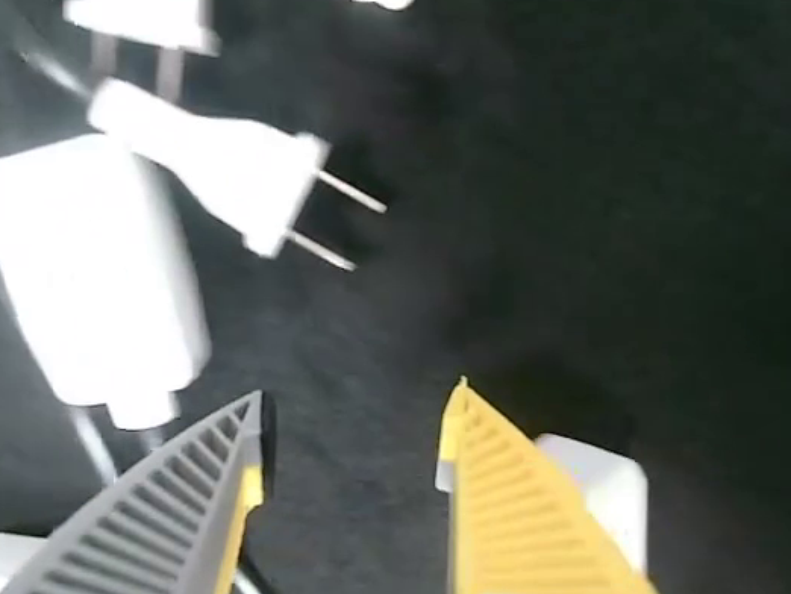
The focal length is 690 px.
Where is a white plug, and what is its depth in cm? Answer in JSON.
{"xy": [250, 173], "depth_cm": 12.8}
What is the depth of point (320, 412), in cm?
15.3
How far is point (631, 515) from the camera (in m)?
0.129
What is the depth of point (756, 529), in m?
0.143
